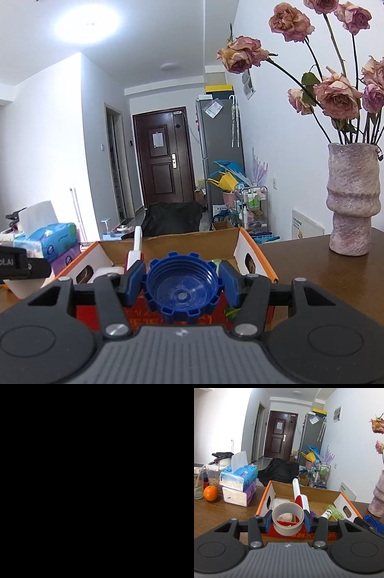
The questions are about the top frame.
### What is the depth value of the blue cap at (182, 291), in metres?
0.127

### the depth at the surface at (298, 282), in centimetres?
8.1

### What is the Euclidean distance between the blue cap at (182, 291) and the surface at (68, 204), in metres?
2.986

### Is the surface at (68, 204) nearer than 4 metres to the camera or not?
yes

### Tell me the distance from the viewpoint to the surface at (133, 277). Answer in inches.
4.1

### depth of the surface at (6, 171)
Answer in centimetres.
259.5

